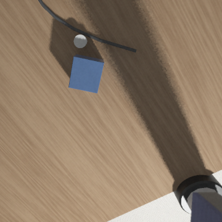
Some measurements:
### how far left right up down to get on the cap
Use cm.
0.1 centimeters right; 13.0 centimeters up.

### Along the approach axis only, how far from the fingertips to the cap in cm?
21.3 centimeters.

